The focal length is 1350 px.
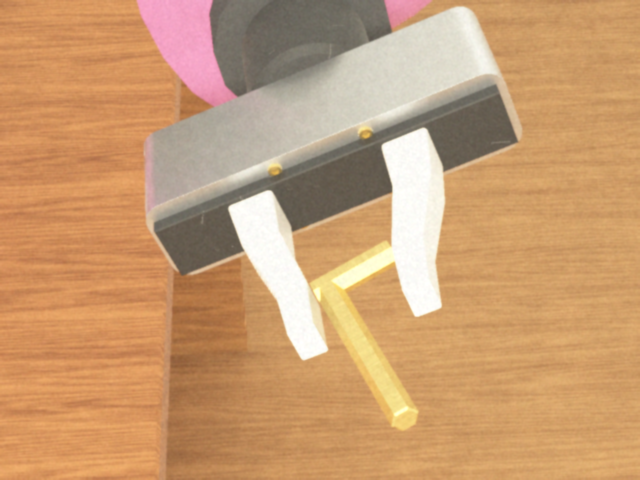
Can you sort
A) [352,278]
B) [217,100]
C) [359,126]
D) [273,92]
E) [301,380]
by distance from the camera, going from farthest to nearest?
[301,380] > [217,100] > [273,92] > [359,126] > [352,278]

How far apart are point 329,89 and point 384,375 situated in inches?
5.32

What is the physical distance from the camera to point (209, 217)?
1.545 ft

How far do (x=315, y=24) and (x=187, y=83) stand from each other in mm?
123

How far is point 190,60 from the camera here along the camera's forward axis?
0.604 metres

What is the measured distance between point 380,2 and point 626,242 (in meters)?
1.257

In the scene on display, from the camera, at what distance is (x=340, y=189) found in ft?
1.542

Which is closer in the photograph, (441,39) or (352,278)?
(352,278)

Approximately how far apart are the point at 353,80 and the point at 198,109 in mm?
884

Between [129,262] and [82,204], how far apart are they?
0.056 meters

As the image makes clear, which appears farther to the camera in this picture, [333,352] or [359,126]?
[333,352]

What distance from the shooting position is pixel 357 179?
468 millimetres

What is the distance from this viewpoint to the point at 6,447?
65.2 cm

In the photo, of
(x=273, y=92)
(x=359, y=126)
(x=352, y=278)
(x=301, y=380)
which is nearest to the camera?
(x=352, y=278)

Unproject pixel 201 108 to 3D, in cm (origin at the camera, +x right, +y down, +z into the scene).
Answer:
(-11.9, -13.2, 135.3)

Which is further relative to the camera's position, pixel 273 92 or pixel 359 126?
pixel 273 92

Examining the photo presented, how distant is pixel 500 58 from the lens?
2.015 meters

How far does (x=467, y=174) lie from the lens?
1.835m

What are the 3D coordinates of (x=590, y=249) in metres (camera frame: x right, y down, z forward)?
(0.347, 0.012, 1.730)

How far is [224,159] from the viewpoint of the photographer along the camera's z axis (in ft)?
1.567

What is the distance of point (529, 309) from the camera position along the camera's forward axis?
1659 mm

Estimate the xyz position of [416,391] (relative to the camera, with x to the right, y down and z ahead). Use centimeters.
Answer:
(11.2, 17.6, 157.2)

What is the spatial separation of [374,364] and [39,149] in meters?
0.461
